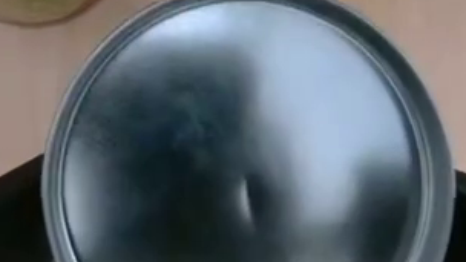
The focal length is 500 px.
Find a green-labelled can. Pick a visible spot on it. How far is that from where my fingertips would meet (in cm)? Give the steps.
Where the fingertips would meet: at (236, 167), depth: about 10.9 cm
Green-labelled can: at (247, 166), depth: about 8.3 cm
Forward = object depth - fingertip depth = 8.3 - 10.9 = -2.6 cm
Right of the fingertips: about -0.1 cm
Down from the fingertips: about -0.5 cm
Total distance = sqrt(forward^2 + right^2 + down^2) = sqrt((-2.6)^2 + (-0.1)^2 + (-0.5)^2) = 2.6 cm
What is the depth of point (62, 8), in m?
0.164
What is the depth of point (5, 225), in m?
0.077
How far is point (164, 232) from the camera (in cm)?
8.2
